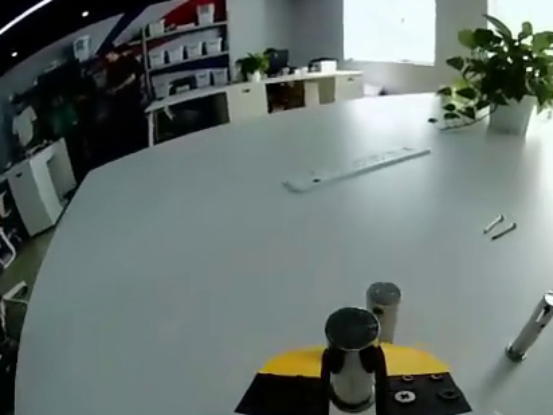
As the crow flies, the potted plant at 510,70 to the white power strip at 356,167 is 56.3 centimetres.
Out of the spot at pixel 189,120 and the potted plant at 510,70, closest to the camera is the potted plant at 510,70.
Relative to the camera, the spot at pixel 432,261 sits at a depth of 24.1 centimetres.
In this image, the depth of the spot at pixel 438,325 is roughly 17.9 centimetres.
